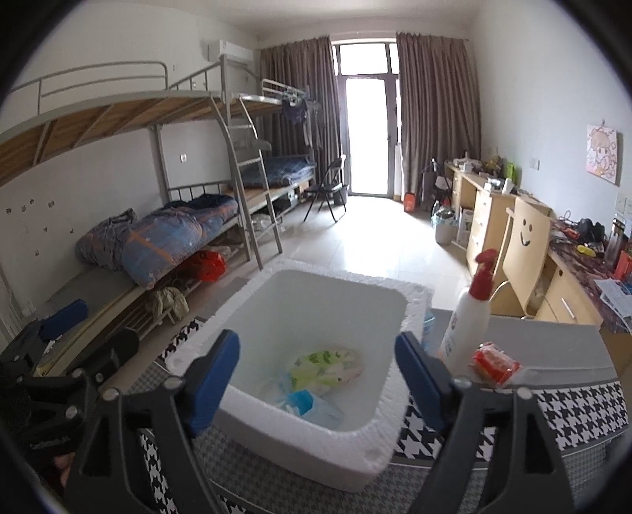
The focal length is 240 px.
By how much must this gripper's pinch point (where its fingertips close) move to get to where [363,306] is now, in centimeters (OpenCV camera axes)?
(4.6, 0.1, 11.1)

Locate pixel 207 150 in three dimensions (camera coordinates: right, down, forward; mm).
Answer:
(-1383, -1517, 2585)

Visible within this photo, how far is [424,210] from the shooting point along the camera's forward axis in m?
3.082

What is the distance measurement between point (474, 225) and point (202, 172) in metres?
2.977

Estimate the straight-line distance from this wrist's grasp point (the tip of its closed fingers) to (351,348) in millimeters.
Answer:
157

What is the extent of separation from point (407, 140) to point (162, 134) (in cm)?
312.7

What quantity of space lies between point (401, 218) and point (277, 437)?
3085 millimetres

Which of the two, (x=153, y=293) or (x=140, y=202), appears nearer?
(x=153, y=293)

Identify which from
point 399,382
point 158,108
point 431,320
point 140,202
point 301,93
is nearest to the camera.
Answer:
point 399,382

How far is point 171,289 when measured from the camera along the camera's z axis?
150.1 cm

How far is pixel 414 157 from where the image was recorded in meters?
2.984

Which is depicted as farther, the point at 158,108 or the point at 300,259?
the point at 300,259

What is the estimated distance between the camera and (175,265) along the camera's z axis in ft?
3.972

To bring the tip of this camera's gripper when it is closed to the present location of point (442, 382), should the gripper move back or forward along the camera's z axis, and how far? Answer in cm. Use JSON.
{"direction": "back", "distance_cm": 5.7}

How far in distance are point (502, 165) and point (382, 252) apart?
1726mm

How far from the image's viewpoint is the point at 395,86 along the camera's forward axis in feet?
8.768

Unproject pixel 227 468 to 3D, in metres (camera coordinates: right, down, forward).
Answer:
(-0.105, 0.235, 0.199)

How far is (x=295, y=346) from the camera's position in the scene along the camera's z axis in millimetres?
294

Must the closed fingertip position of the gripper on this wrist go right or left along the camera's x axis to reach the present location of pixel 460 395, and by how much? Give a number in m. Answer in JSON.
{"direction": "right", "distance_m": 0.048}

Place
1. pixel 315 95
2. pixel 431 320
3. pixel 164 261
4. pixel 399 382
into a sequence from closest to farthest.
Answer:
pixel 399 382 < pixel 431 320 < pixel 164 261 < pixel 315 95

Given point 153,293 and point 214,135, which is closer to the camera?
point 153,293

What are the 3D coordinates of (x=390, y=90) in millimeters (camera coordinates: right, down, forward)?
(1092, -2635, 2732)

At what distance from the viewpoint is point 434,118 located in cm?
263.3

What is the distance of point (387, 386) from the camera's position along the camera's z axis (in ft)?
0.443

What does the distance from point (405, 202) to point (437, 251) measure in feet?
3.802

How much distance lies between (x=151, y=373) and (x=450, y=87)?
3966 mm

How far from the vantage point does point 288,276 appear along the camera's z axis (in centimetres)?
26.2
